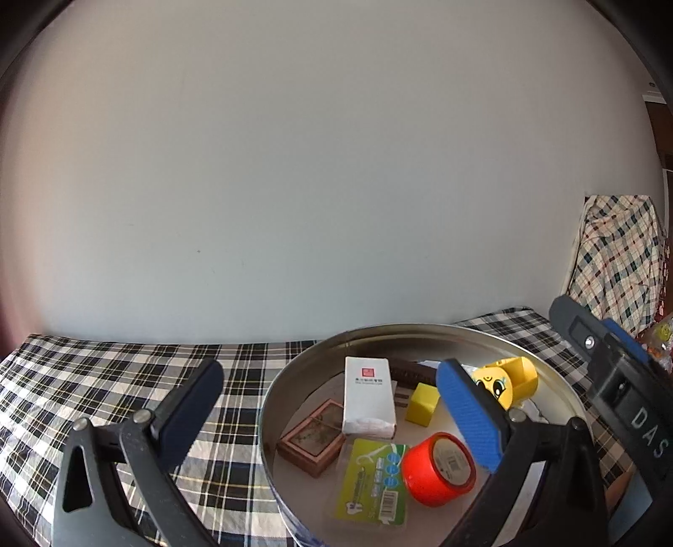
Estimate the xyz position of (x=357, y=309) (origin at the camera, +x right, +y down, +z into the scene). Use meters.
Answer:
(0.042, 0.031, 0.381)

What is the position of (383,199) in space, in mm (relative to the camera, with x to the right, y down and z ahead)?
(75, -123, 338)

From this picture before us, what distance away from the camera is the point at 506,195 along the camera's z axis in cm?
36.3

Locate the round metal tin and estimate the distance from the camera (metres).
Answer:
(420, 332), 0.273 metres

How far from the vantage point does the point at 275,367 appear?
303 mm

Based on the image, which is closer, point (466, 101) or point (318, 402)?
point (318, 402)

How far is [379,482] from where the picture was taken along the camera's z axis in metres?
0.128

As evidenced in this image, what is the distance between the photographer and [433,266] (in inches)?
15.02

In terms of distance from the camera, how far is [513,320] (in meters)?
0.405

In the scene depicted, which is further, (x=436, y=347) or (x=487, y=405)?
(x=436, y=347)

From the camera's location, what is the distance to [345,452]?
15.6cm

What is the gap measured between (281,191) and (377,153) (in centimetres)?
14.2

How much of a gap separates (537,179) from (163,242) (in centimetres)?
68.0

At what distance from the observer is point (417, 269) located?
0.379 meters

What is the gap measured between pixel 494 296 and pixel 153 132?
64.1 cm

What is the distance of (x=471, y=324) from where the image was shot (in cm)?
40.0

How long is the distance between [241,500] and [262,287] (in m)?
0.269
